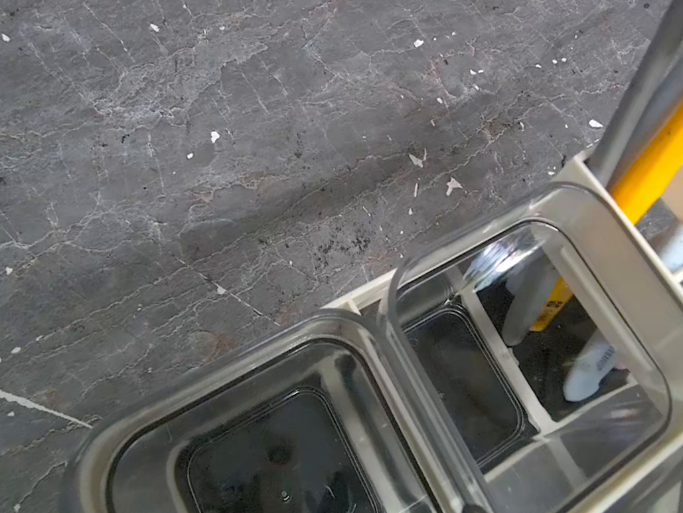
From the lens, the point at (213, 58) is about 10 in away.
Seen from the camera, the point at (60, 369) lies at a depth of 8 in.
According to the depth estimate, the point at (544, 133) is 11 in from the camera.
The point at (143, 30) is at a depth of 10 in.
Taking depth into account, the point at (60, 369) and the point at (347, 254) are 6 in apart.
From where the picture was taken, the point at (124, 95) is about 9 in away.
